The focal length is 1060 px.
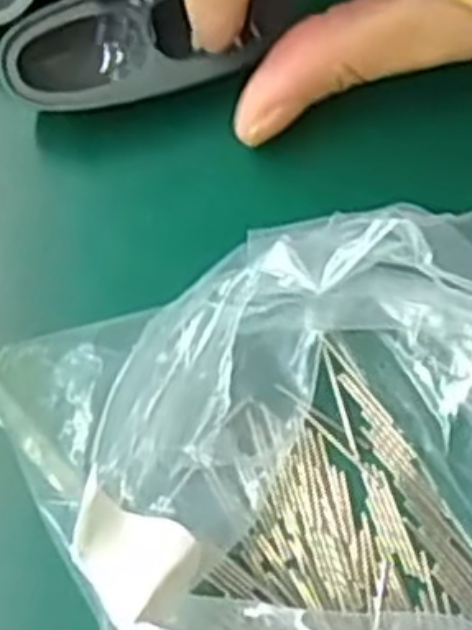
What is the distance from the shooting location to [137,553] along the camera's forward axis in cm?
19.3

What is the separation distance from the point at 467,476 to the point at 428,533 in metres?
0.015

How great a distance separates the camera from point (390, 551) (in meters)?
0.225

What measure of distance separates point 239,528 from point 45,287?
71 mm

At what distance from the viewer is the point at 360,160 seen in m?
0.250

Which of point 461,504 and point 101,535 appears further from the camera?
point 461,504

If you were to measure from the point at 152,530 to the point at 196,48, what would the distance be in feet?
0.367

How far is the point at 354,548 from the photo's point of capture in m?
0.225

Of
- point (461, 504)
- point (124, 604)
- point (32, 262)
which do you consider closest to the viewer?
point (124, 604)

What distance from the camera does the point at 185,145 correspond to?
0.828 ft

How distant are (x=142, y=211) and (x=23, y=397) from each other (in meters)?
0.053

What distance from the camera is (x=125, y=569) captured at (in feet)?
0.622

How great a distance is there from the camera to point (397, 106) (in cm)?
24.9

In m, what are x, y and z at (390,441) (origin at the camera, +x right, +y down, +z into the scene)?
(0.033, 0.027, 0.231)

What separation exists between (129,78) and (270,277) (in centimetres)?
6.2

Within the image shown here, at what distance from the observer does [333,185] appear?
0.249m

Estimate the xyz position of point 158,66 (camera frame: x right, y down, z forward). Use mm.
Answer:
(-18, -57, 243)

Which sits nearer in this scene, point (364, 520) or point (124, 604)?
point (124, 604)

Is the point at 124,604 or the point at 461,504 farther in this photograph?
the point at 461,504

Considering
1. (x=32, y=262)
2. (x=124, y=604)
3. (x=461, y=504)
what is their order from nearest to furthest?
(x=124, y=604)
(x=461, y=504)
(x=32, y=262)

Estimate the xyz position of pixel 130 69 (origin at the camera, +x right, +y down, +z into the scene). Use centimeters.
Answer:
(-2.4, -5.7, 24.4)

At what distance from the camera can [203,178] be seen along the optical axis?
249mm
